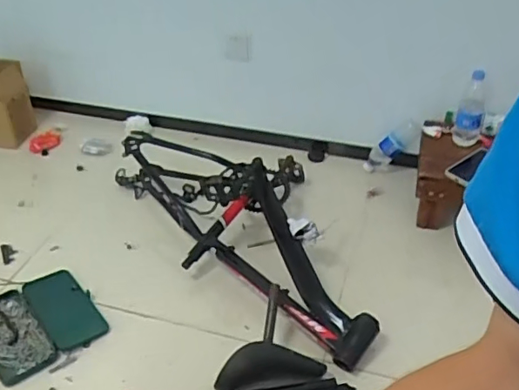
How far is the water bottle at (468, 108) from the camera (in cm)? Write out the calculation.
Edge pixels: (481, 69), (462, 146)
True size ≈ 21.5 cm
Apparent size = √((481 - 462)² + (146 - 69)²) = 79 px
Focal length ≈ 550 px
Distance from the camera = focal length × true size / apparent size = 550 × 21.5 / 79 = 149.7 cm
